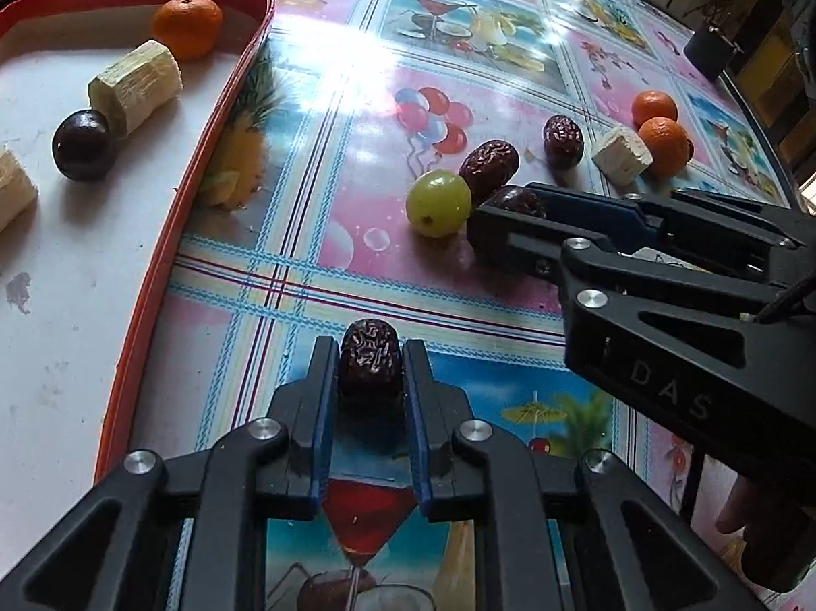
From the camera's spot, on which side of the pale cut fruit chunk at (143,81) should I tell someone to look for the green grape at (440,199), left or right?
Right.
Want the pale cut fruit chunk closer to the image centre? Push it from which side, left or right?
Left.
